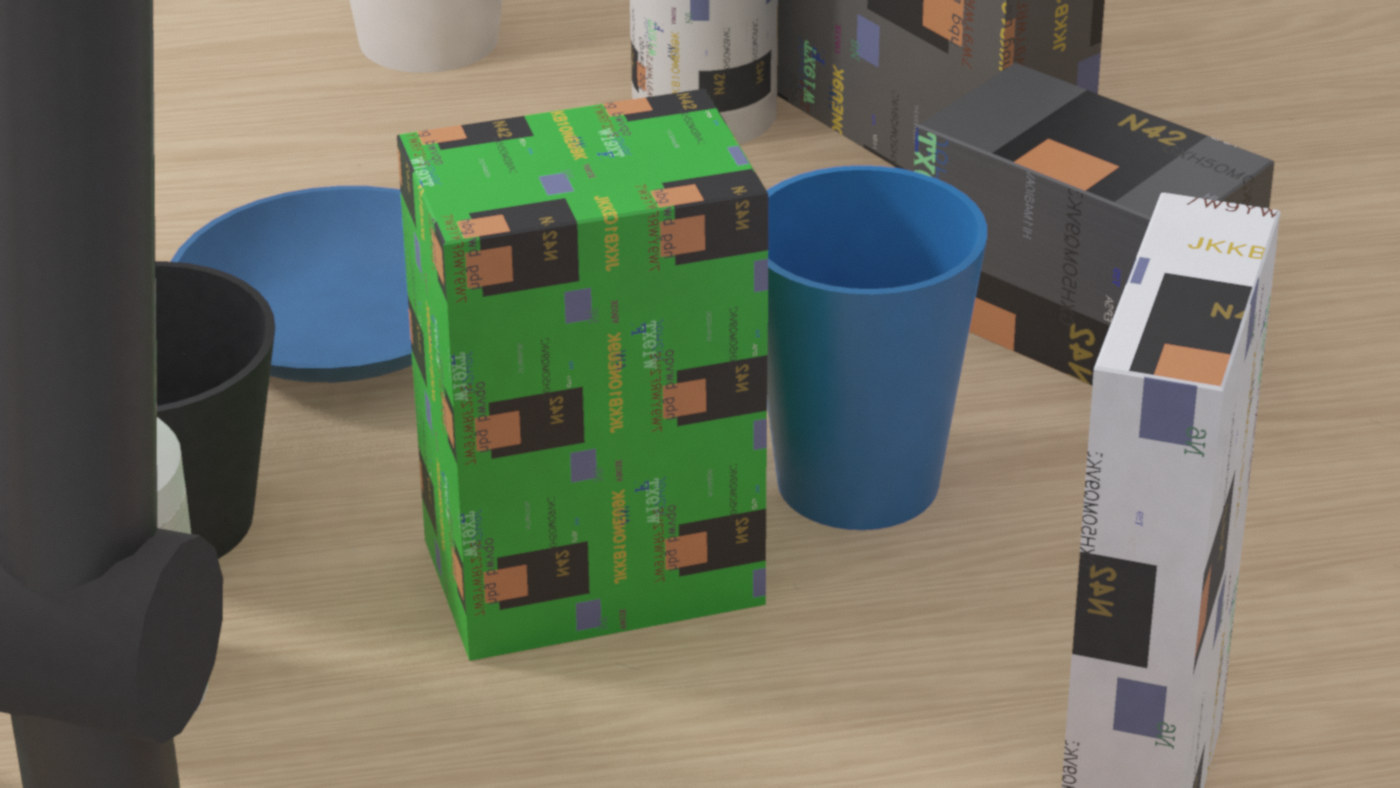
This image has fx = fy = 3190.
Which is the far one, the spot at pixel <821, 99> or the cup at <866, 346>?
The spot at pixel <821, 99>
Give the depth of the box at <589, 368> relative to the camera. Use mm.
974 millimetres
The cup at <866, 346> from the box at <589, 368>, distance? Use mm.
103 millimetres
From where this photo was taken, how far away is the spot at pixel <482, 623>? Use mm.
1018 millimetres
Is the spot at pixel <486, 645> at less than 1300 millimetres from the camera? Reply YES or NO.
YES
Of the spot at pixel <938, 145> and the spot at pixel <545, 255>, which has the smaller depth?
The spot at pixel <545, 255>
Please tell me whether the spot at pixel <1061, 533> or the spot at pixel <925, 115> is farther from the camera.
The spot at pixel <925, 115>
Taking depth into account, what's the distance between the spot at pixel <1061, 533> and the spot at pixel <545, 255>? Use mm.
232 millimetres
